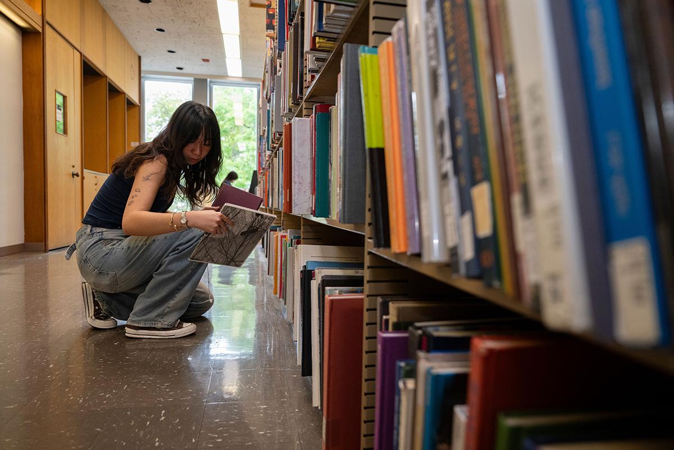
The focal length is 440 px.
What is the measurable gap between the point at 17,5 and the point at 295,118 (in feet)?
14.1

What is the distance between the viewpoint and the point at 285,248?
1836 mm

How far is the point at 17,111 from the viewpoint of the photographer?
14.5 feet

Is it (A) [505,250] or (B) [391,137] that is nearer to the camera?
(A) [505,250]

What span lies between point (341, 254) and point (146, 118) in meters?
8.92

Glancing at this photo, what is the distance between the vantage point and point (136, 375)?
1294 mm

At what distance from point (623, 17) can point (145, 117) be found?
991 cm

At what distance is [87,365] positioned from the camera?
53.8 inches

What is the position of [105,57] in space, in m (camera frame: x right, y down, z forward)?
(-3.37, -2.44, 6.47)

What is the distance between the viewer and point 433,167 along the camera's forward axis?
1.51 feet

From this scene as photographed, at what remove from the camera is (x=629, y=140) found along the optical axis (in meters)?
0.24

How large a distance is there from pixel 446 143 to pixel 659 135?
0.20 metres

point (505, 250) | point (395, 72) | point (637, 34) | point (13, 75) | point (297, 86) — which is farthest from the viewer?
point (13, 75)

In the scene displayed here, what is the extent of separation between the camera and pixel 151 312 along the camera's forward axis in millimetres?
1704

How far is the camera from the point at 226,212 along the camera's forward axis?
1503 mm

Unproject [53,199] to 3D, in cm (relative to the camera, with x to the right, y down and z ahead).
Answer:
(-311, -27, 488)

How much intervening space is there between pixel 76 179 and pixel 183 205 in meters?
4.29

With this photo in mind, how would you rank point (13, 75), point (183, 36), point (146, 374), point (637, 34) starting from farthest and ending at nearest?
point (183, 36) → point (13, 75) → point (146, 374) → point (637, 34)

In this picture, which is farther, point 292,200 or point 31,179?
point 31,179

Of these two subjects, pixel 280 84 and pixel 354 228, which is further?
pixel 280 84

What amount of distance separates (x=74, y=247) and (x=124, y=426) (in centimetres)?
114

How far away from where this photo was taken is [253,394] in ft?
3.83

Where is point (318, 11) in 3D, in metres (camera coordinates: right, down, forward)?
(-0.04, -0.47, 0.97)
